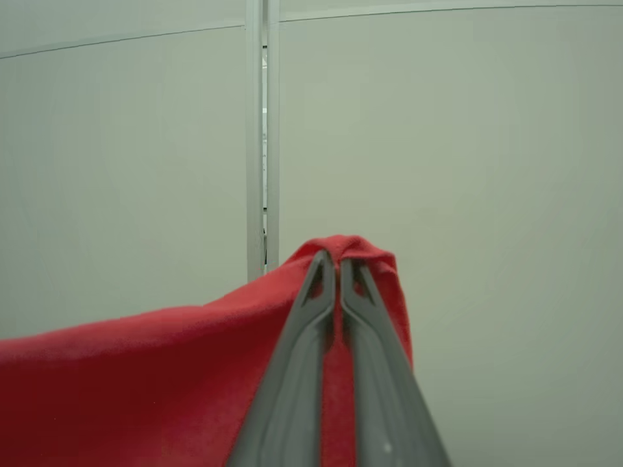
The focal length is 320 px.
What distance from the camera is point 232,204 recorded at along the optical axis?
31.43 inches

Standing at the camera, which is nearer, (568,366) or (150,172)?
(568,366)

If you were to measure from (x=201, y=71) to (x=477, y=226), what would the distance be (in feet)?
2.439

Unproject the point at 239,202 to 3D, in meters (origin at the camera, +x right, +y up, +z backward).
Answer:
(-0.176, 0.075, -0.794)

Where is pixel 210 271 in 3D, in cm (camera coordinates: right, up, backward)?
(-25.2, -9.6, -81.9)

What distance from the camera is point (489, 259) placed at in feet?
2.217

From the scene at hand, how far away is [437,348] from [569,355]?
278 mm

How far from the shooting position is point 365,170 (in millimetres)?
721

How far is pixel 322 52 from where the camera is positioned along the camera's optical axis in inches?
28.53

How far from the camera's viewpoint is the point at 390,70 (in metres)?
0.695

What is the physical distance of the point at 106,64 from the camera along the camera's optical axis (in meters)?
0.842

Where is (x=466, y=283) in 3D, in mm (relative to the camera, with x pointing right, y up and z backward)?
(343, -111, -689)

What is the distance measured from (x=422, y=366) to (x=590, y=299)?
38.1 cm

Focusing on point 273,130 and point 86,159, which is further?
point 86,159

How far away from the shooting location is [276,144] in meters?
0.760

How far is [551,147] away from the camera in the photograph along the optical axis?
634 mm

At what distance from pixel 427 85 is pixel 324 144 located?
0.843ft

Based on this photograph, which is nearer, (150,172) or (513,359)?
(513,359)

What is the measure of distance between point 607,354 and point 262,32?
1.056m

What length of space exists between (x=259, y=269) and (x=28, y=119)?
2.576 feet

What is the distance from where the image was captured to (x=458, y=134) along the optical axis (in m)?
0.673
